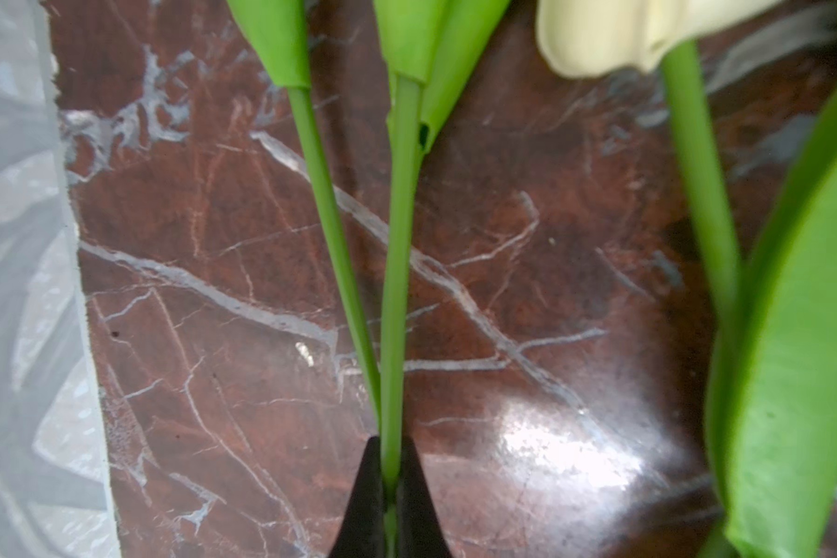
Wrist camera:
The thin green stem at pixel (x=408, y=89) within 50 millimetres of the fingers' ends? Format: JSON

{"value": false}

